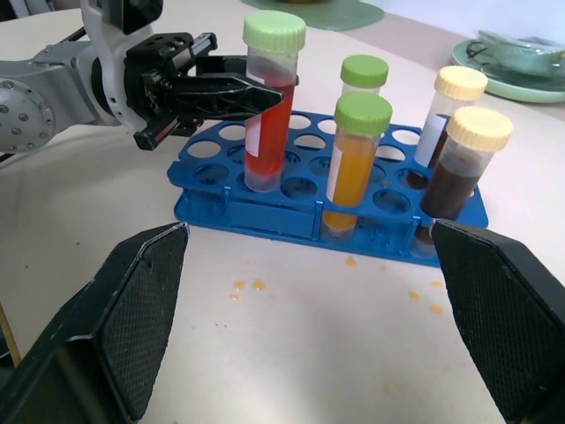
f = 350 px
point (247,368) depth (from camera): 21.3 cm.
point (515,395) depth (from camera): 6.5 cm.
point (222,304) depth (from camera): 24.4 cm.
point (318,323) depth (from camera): 23.5 cm.
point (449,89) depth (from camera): 24.9 cm.
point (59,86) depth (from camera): 24.5 cm.
